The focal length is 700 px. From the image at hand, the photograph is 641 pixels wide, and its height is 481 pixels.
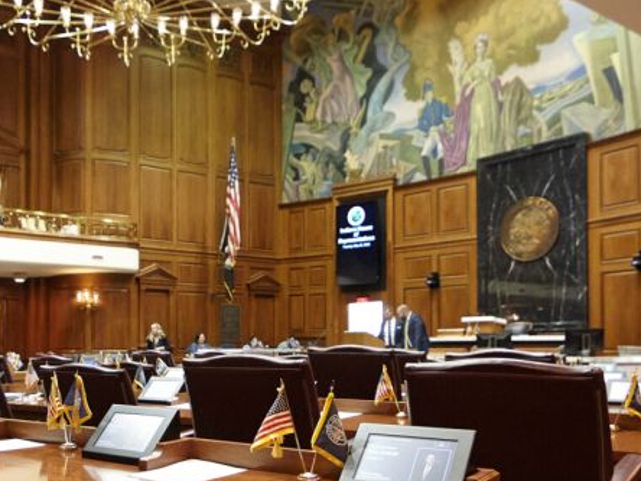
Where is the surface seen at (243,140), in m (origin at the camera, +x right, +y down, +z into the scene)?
(-1.99, -2.26, 17.07)

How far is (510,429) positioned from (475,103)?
12424mm

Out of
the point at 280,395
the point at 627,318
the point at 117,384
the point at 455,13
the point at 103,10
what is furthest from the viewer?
the point at 455,13

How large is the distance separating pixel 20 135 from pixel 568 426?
1520cm

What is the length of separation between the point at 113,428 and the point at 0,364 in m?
3.50

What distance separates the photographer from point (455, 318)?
13.6 meters

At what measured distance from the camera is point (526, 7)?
44.2ft

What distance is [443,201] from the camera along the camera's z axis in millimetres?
14195

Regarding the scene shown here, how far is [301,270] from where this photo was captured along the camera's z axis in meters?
16.5

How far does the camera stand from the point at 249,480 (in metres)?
1.85

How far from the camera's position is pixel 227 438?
2943 millimetres

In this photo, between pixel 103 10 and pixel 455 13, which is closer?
pixel 103 10

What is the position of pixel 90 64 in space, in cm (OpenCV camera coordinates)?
(-509, -372, 1521)

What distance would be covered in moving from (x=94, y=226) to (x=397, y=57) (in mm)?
7154

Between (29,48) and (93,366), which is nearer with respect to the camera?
(93,366)

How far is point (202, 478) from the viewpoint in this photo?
1850 mm

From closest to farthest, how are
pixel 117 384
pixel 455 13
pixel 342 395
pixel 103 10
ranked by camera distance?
pixel 117 384
pixel 342 395
pixel 103 10
pixel 455 13

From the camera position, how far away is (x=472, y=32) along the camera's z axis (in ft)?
47.0

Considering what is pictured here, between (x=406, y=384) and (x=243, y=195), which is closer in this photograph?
(x=406, y=384)

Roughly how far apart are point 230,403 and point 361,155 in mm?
13264

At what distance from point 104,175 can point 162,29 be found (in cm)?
668

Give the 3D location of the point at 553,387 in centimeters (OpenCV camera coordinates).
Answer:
(66, 45, 214)

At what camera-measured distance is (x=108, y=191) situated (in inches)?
590
